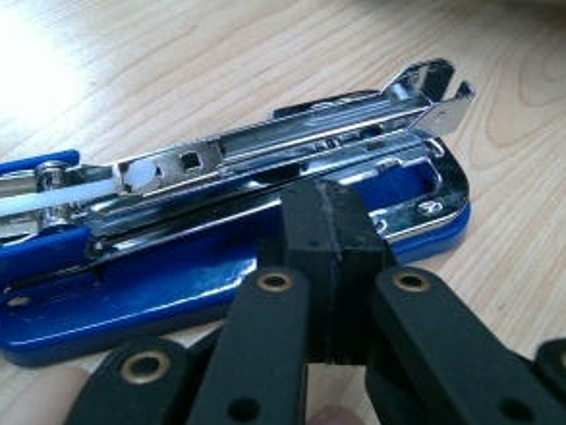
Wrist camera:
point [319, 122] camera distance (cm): 11
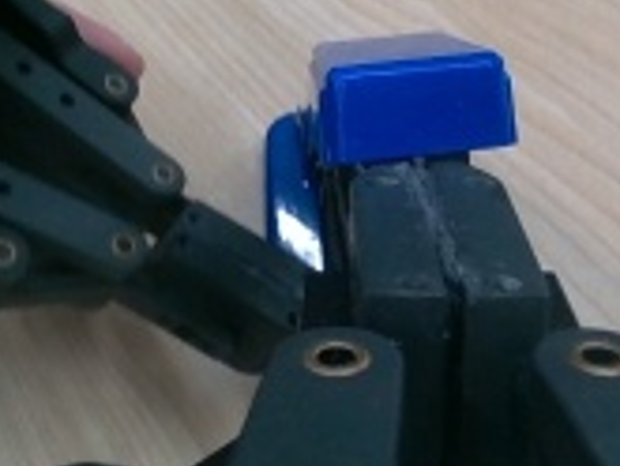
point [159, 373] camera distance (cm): 20
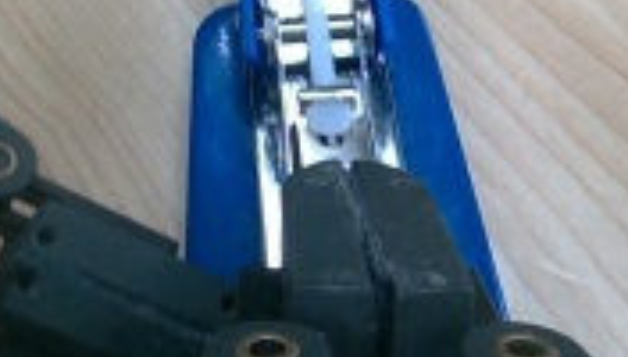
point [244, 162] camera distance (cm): 14
